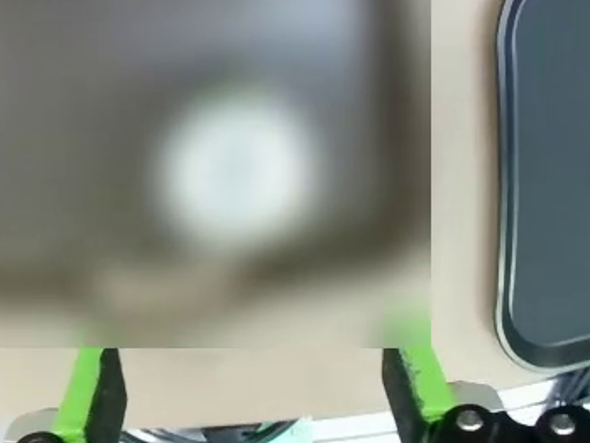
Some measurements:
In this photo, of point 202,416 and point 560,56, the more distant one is point 202,416.
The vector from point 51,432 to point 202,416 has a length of twelve inches.
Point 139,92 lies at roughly twelve inches from the camera.
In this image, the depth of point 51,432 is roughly four inches.
